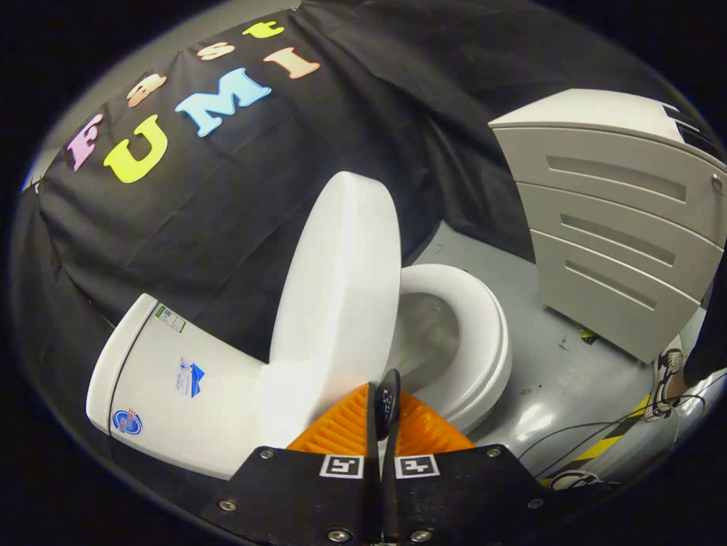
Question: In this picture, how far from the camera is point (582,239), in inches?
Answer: 11.9 inches, roughly.

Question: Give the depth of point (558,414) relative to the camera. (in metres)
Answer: Looks like 0.371 metres.

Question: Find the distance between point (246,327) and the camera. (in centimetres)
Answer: It's 100.9 centimetres away.

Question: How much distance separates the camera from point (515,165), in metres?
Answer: I'd say 0.326 metres.

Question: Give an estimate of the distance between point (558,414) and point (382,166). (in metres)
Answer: 1.166 metres or so.

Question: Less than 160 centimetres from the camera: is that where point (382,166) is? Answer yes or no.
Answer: Yes

